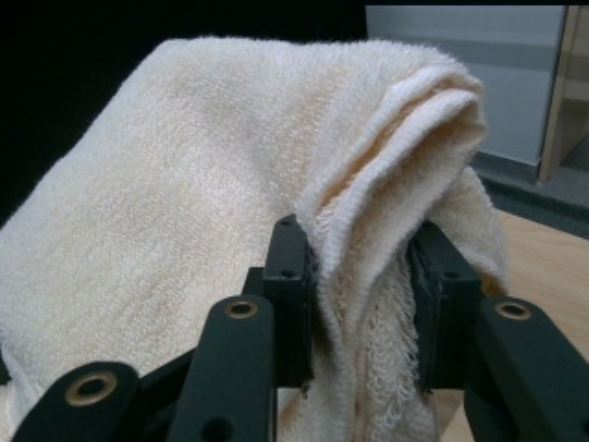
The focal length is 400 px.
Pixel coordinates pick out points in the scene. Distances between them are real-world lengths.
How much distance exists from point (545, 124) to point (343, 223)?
4.869 feet

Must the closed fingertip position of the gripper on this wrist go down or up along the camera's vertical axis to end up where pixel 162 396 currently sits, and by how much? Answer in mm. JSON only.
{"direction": "down", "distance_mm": 21}

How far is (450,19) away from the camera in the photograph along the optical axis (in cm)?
127.9

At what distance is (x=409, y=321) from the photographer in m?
0.083

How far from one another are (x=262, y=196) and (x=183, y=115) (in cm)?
4.5

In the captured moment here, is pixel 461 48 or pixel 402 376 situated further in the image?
pixel 461 48

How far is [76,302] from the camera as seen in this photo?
115mm

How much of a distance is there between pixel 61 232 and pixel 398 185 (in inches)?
4.21

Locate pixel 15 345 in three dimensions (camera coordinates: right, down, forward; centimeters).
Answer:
(-8.5, 3.8, 12.7)

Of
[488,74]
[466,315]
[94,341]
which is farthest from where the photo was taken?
[488,74]

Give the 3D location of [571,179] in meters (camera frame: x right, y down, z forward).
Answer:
(0.985, -0.147, 1.357)

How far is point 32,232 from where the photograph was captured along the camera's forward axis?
0.136 m

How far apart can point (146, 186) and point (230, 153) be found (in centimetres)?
3.1

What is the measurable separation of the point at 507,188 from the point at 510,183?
0.026 metres

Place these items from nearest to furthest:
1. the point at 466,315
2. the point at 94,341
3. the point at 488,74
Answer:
the point at 466,315 < the point at 94,341 < the point at 488,74

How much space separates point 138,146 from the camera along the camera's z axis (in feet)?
0.423

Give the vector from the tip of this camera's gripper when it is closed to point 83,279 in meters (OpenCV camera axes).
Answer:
(-0.075, 0.010, 0.006)

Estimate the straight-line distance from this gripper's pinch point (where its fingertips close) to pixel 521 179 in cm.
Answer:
154.6

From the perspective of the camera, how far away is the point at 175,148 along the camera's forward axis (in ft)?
0.401

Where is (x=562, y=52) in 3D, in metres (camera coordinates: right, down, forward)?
(0.792, -0.498, 1.128)

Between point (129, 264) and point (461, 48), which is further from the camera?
point (461, 48)

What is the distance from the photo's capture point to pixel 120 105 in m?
0.141

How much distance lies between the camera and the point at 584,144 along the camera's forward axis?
1493 mm

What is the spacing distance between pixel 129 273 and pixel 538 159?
61.00 inches

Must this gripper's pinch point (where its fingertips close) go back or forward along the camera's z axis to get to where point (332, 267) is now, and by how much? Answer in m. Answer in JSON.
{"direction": "back", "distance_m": 0.033}

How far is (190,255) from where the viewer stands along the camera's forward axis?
110mm

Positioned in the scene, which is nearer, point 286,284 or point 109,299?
point 286,284
